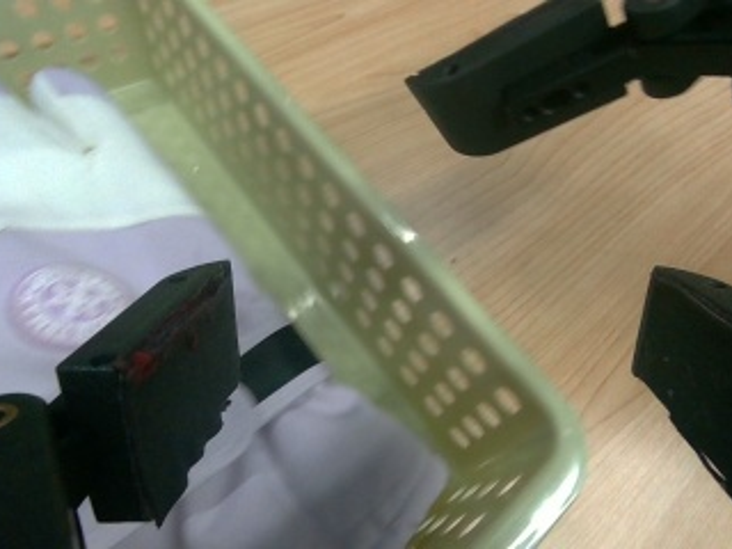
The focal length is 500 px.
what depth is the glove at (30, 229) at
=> About 0.155 m from the camera.
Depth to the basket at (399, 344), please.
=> Roughly 0.187 m.
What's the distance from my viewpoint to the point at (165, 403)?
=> About 0.069 m.
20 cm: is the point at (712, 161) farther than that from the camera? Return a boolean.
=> true
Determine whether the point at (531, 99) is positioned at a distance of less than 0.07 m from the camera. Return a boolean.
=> false
